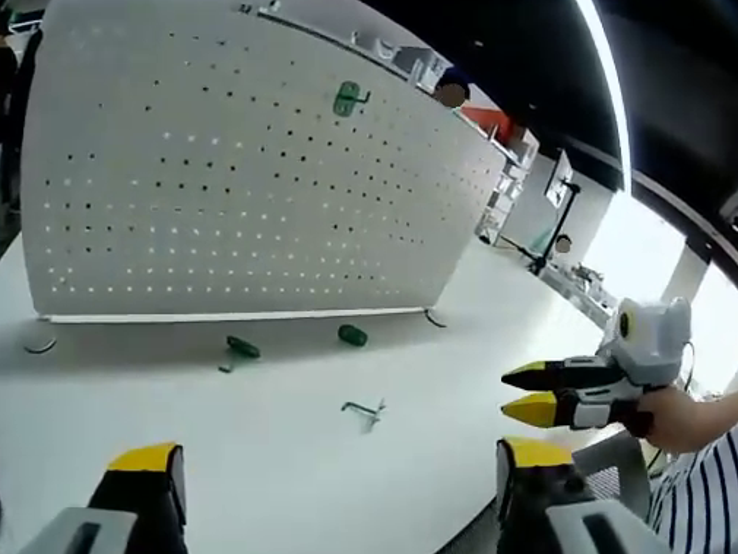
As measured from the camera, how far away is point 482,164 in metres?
0.511

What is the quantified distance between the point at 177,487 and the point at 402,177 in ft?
1.418

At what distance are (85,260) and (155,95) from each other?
19.2cm

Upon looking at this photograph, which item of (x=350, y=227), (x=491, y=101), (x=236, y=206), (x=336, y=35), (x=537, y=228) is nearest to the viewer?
(x=236, y=206)

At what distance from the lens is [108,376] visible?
22.3 centimetres

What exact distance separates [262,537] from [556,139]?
572.3cm

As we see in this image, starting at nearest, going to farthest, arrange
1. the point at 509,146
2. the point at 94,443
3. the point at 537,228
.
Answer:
the point at 94,443, the point at 509,146, the point at 537,228

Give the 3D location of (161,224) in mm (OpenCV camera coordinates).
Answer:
(-219, -61, 273)

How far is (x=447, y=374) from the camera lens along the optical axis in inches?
19.02

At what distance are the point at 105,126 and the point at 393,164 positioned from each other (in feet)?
1.163

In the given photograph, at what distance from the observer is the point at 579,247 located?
454.8cm

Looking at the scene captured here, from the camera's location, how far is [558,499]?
0.056m

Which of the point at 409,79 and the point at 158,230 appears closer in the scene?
the point at 158,230

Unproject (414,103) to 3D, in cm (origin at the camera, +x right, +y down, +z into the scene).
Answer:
(6.5, -23.4, 36.7)

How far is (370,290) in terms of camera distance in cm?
52.5

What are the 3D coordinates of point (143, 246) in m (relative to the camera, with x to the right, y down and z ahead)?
(-0.244, -0.039, 0.272)

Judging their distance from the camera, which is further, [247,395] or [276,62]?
[247,395]

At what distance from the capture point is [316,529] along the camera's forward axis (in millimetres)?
194

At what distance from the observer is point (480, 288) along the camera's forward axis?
1.002 metres

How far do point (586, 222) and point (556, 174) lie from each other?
385.4 centimetres

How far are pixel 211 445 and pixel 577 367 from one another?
0.358 m

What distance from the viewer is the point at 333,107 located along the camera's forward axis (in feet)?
1.035
